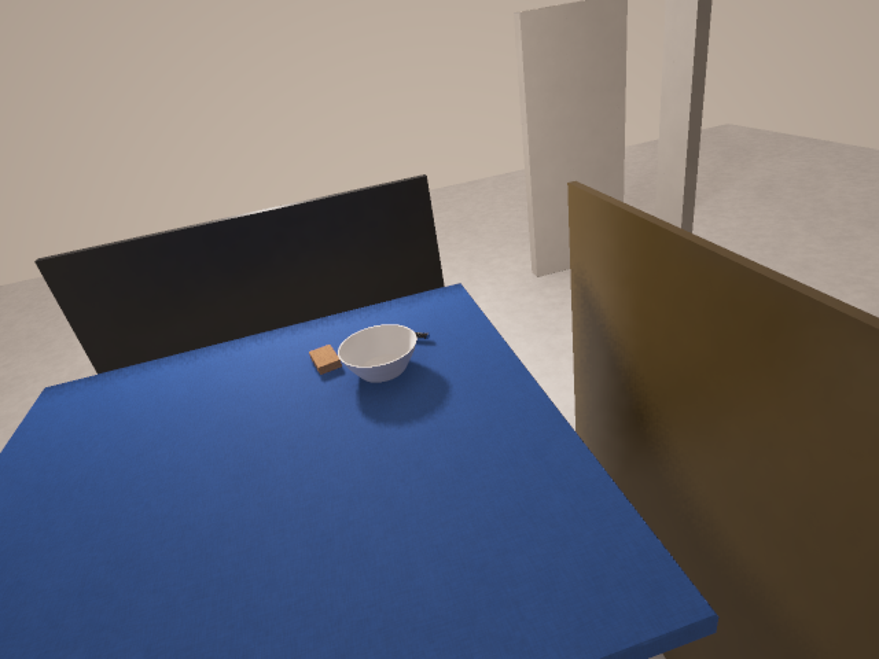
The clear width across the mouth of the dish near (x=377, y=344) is 136 mm.
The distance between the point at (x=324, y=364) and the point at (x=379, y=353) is 103 mm.
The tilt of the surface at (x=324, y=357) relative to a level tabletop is 2°.
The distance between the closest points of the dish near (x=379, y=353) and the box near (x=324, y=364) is 25 mm.
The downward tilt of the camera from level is 29°.
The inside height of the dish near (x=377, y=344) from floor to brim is 48 mm.
